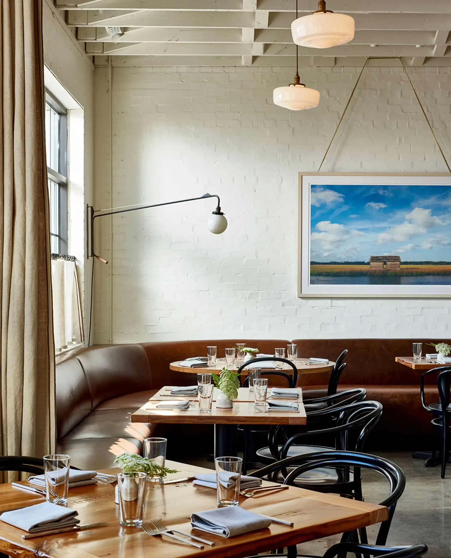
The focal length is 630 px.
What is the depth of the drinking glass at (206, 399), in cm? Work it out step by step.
Opposite edges: (205, 384), (205, 412)
Physical span ≈ 14.1 cm
Span in the image = 412 - 384 = 28 px
Depth = focal length × physical span / span in the image = 630 × 14.1 / 28 = 317.2 cm
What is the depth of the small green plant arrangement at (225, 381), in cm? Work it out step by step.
Opposite edges: (222, 369), (235, 398)
Physical span ≈ 17.0 cm
Span in the image = √((235 - 222)² + (398 - 369)²) = 32 px
Depth = focal length × physical span / span in the image = 630 × 17.0 / 32 = 334.7 cm
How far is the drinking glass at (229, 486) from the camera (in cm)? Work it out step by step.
Opposite edges: (228, 456), (228, 505)
Physical span ≈ 13.0 cm
Span in the image = 505 - 456 = 49 px
Depth = focal length × physical span / span in the image = 630 × 13.0 / 49 = 167.1 cm
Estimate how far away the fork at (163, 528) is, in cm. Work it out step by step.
Opposite edges: (151, 519), (213, 546)
Physical span ≈ 16.5 cm
Span in the image = √((213 - 151)² + (546 - 519)²) = 68 px
Depth = focal length × physical span / span in the image = 630 × 16.5 / 68 = 152.9 cm
